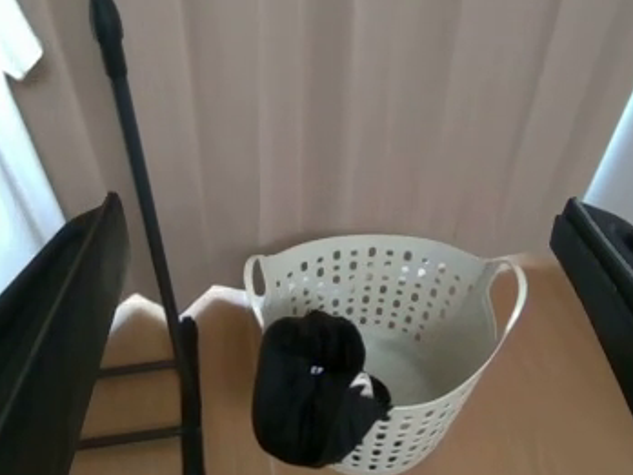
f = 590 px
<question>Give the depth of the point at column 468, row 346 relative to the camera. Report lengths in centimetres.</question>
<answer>108.0 cm.</answer>
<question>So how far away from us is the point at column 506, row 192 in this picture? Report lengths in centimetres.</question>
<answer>136.1 cm.</answer>
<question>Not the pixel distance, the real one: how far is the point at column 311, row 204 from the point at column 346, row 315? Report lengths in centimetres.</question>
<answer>24.5 cm.</answer>
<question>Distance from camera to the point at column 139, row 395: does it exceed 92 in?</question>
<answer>No.</answer>
